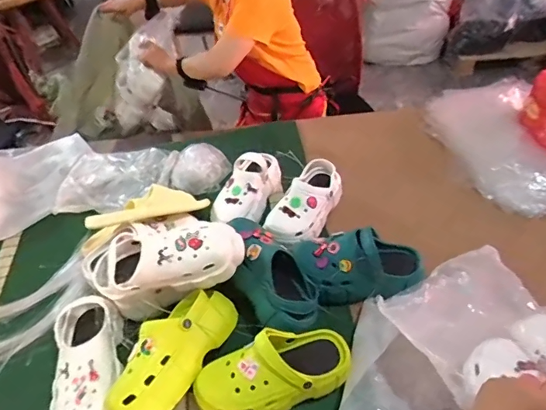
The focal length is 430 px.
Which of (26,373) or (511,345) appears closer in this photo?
(511,345)

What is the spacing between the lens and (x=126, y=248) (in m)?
0.781

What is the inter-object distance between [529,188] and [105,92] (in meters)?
1.315

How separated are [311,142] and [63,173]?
666mm

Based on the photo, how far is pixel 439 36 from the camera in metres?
2.200

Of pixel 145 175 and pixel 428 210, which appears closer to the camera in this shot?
pixel 428 210

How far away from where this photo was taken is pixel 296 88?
4.292ft

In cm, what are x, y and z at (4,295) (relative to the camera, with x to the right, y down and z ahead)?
(-56.7, 19.2, 96.8)

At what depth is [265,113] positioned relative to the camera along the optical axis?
4.523 feet

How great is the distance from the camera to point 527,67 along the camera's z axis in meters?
2.121

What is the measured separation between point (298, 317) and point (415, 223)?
411 mm

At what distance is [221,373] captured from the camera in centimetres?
69.8

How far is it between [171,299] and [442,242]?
23.56 inches

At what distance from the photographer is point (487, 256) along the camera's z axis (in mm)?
851

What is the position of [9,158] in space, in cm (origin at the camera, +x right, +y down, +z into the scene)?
(-71.1, -12.7, 123.7)

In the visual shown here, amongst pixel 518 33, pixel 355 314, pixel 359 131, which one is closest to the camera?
pixel 355 314

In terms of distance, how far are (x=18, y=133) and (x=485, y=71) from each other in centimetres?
220.0

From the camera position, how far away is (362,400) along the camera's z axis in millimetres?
715

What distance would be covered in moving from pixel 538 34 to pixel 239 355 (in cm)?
220.1

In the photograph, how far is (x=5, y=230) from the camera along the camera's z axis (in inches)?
42.12

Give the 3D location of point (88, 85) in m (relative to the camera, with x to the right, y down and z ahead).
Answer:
(-0.612, -0.398, 1.503)

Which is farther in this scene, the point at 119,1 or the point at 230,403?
the point at 119,1

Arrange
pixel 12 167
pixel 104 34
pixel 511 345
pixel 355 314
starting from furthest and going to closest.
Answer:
pixel 104 34
pixel 12 167
pixel 355 314
pixel 511 345
